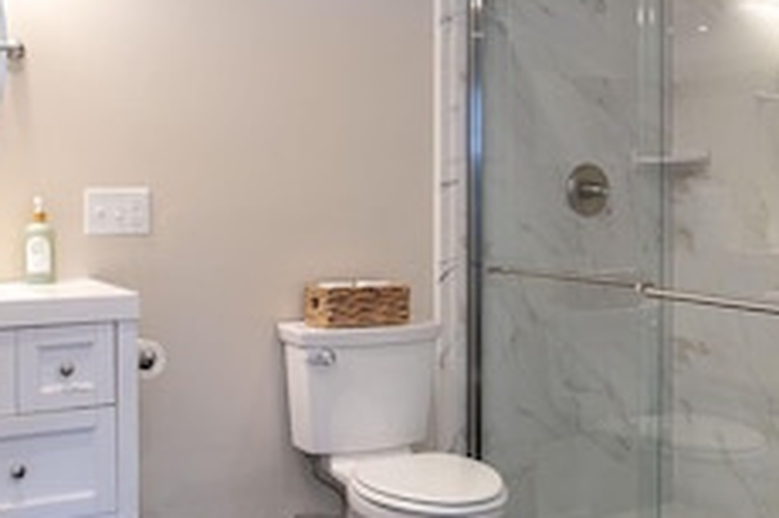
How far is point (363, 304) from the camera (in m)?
2.87
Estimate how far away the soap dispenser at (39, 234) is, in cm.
250.2
